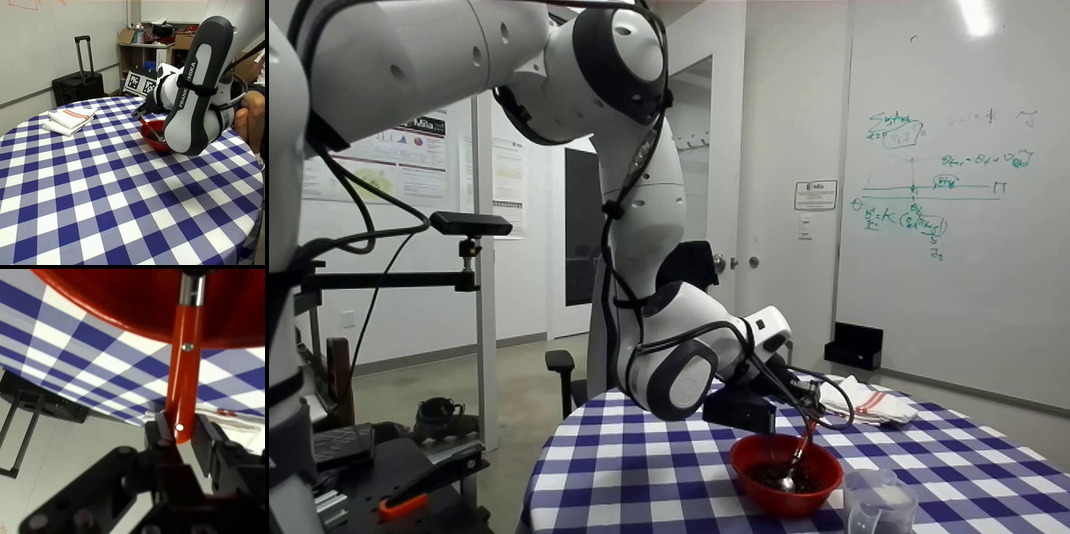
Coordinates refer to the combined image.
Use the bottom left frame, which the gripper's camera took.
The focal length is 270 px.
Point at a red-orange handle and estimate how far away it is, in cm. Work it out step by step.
Position in the image: (184, 368)
Endpoints: (169, 372), (197, 375)
Span in pixels = sqrt((197 - 169)^2 + (375 - 372)^2) = 28 px
Real span: about 1.6 cm
Depth = focal length * real span / span in pixels = 270 * 1.6 / 28 = 15.4 cm
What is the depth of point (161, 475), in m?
0.100
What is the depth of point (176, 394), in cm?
15.4
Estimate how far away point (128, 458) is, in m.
0.114
